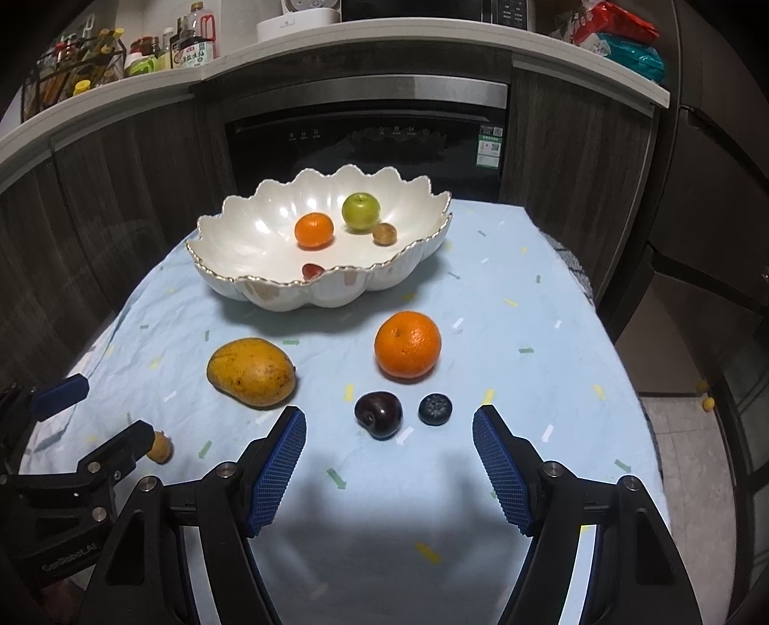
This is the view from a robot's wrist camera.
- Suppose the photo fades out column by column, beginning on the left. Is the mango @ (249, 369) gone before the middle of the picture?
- yes
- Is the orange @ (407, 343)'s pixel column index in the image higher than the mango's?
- yes
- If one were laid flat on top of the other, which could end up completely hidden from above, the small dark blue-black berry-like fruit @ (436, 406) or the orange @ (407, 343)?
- the small dark blue-black berry-like fruit
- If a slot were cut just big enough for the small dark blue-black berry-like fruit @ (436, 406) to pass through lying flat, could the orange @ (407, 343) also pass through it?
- no
